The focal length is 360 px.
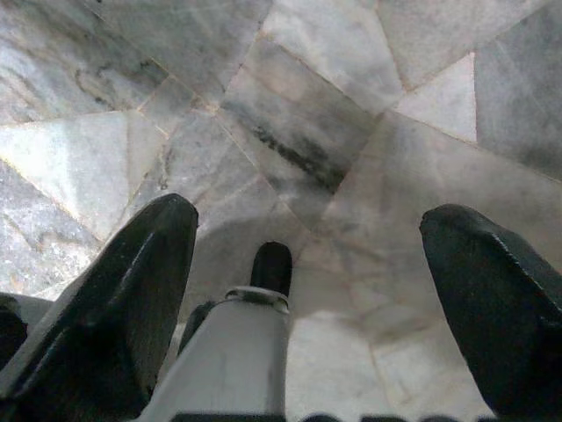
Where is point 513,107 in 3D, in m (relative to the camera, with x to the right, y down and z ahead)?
(0.431, -0.188, 0.660)

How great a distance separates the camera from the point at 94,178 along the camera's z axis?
0.640 m

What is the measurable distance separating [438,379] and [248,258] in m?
0.412

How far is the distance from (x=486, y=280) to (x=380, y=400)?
2.243ft

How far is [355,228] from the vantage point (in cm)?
65.1

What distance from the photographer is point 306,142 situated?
0.650 metres

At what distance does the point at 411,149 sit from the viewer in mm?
654

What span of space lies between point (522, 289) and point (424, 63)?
69.3 cm

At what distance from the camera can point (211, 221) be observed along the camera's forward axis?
0.644m

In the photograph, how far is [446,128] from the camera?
0.656 m

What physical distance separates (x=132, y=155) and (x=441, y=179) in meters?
0.564

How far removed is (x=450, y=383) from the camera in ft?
2.147

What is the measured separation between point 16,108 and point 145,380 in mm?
757

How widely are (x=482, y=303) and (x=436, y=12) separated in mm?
741

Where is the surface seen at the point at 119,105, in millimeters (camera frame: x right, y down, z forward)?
(-291, -185, 643)

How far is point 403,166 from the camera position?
65.4 centimetres

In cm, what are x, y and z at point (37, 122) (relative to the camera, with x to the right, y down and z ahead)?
(-43.9, -15.5, 64.1)

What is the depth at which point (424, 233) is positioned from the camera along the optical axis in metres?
0.103
